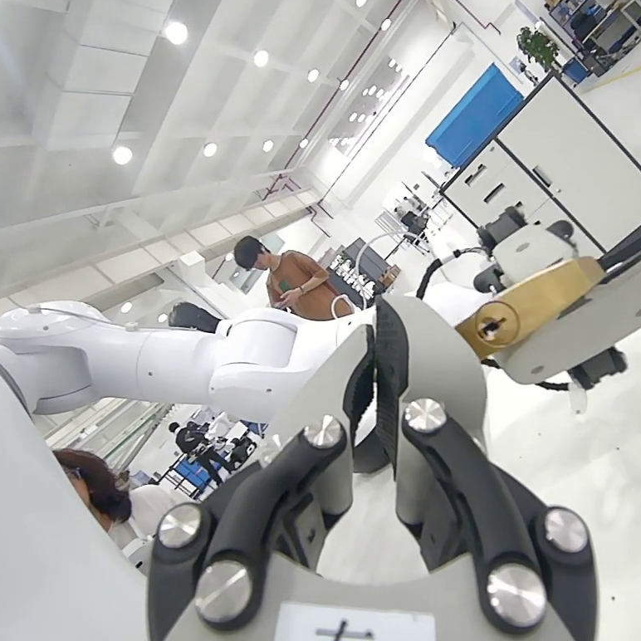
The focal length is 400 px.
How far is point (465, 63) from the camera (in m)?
5.596
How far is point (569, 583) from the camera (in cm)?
6.0
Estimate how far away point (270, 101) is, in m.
5.262
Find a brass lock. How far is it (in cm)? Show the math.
Position in the image: (529, 303)
Endpoints: (518, 283), (546, 323)
Size in pixels = sqrt((546 - 518)**2 + (323 - 283)**2) = 49 px
Real size ~ 1.5 cm
Depth = focal length * real size / size in pixels = 400 * 1.5 / 49 = 12.2 cm
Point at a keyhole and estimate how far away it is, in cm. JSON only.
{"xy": [487, 330], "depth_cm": 12.9}
